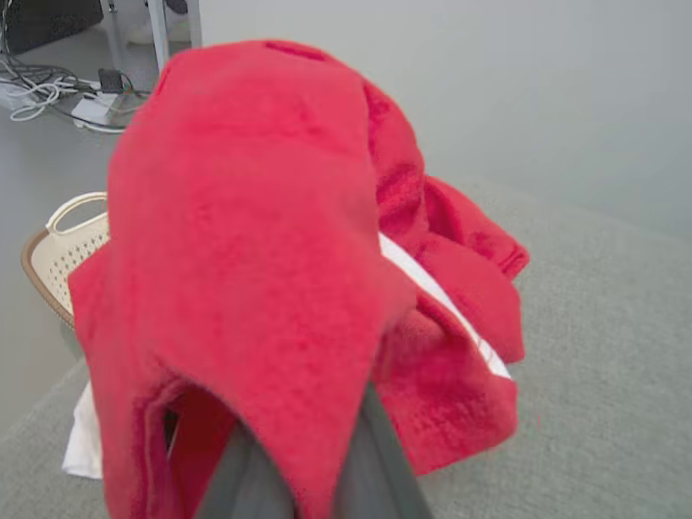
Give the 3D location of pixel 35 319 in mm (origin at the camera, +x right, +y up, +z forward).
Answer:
(-534, -103, 670)

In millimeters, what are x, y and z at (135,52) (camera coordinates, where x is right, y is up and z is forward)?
(-761, 748, 1480)

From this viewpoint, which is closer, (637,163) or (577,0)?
(577,0)

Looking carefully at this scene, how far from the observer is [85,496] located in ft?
0.474

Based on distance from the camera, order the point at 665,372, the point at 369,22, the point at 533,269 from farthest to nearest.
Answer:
the point at 369,22
the point at 533,269
the point at 665,372

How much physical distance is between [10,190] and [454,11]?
1.006 metres

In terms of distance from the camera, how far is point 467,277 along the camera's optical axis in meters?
0.166

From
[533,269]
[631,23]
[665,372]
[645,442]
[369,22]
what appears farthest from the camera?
[369,22]

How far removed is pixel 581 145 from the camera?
1.968 ft

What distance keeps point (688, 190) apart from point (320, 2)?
0.577 metres

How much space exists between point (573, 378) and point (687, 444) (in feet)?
0.164

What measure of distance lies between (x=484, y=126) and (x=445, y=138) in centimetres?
6.0

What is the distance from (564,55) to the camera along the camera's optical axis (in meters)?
0.547

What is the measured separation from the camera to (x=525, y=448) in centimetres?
16.8

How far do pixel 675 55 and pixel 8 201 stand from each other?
1218 mm

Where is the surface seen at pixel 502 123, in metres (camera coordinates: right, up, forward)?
(0.227, 0.197, 0.624)

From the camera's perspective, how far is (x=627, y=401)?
0.622ft

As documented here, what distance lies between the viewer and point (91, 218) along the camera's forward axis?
652 millimetres

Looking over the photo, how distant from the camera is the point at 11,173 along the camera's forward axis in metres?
0.970

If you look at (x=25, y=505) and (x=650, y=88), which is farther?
(x=650, y=88)

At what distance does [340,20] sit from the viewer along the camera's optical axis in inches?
24.81

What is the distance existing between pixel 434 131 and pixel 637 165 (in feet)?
0.925

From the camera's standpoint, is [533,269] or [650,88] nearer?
[533,269]
